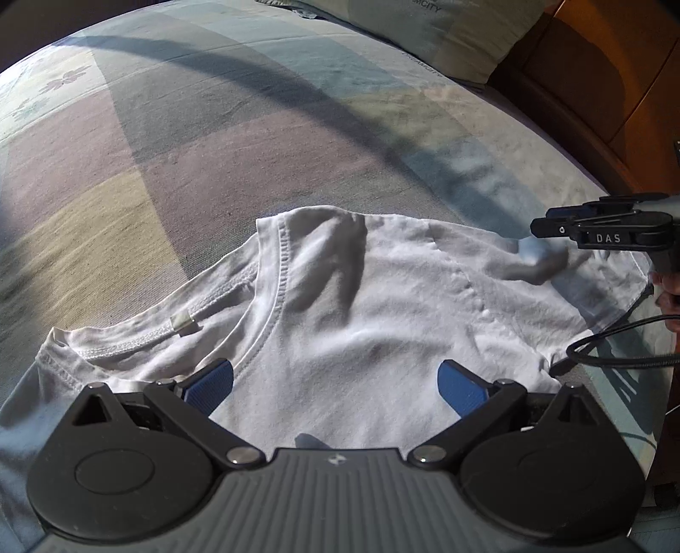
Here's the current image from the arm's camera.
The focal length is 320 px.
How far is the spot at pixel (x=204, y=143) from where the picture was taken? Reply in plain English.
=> The spot at pixel (x=204, y=143) is at a depth of 26.6 cm.
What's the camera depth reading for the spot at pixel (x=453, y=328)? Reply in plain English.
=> The camera sees the spot at pixel (x=453, y=328) at a depth of 22.5 cm.
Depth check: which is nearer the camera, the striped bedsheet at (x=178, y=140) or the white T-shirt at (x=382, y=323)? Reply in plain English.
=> In the comparison between the striped bedsheet at (x=178, y=140) and the white T-shirt at (x=382, y=323), the closer to the camera is the white T-shirt.
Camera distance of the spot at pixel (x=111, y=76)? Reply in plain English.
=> Along the camera's viewing axis, the spot at pixel (x=111, y=76) is 31.7 cm out.
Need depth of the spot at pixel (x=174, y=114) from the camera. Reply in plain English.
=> The spot at pixel (x=174, y=114) has a depth from the camera of 28.2 cm.
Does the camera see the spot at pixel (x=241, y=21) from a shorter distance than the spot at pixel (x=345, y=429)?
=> No
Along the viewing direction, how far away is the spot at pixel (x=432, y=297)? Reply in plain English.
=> Relative to the camera, the spot at pixel (x=432, y=297) sits at a depth of 23.4 cm.
